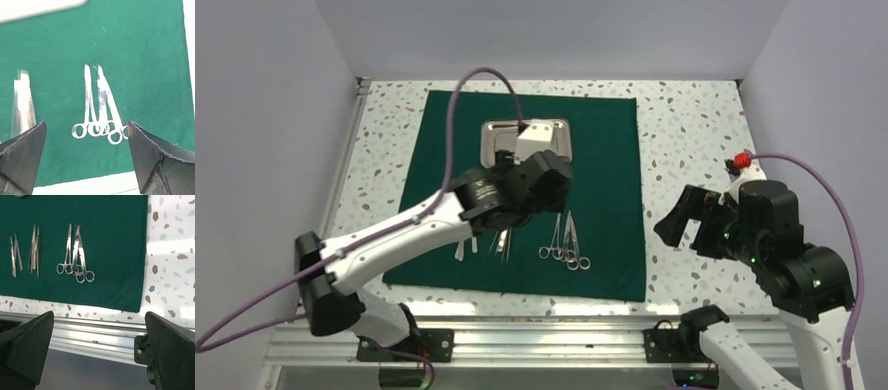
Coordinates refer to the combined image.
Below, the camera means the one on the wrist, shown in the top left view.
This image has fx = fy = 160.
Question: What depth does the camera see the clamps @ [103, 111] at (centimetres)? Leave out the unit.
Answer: 32.1

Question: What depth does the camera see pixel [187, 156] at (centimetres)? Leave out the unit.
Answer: 7.3

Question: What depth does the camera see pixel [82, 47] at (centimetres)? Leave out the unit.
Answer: 31.6

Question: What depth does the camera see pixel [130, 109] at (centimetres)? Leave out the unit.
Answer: 32.6

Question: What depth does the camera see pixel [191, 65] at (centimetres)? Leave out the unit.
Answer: 34.0

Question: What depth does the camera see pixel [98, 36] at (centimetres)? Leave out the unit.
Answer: 31.8

